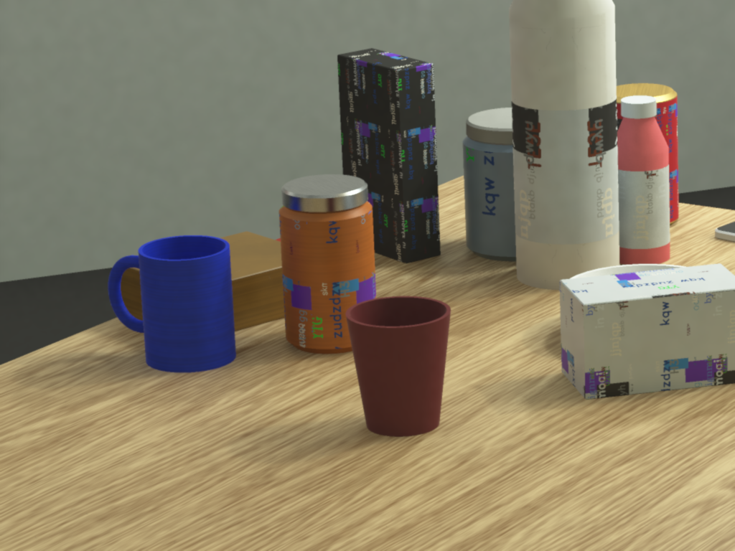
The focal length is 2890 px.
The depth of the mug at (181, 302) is 2.24 m.
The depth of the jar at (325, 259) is 2.26 m.
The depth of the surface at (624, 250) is 2.49 m.
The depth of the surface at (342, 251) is 2.26 m.
